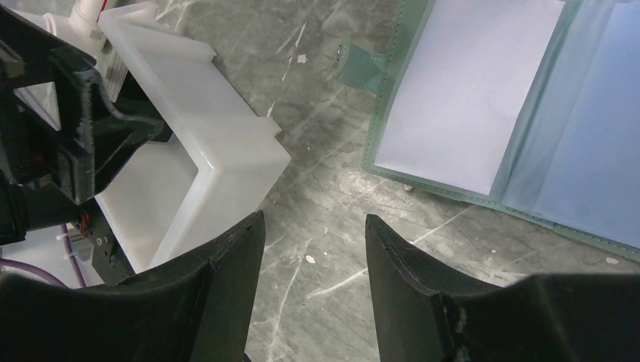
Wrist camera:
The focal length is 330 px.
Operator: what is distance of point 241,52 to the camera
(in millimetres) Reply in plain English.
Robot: Point 241,52 appears at a camera distance of 251 mm.
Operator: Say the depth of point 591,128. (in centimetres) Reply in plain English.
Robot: The depth of point 591,128 is 13.8 cm.
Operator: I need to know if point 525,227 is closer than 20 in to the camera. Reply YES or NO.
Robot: YES.
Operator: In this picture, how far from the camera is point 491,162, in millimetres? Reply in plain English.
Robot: Relative to the camera, point 491,162 sits at a depth of 160 mm.
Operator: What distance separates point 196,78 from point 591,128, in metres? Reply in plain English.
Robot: The distance separating point 196,78 and point 591,128 is roughly 0.229 m.
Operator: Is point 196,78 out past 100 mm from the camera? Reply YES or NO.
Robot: YES.
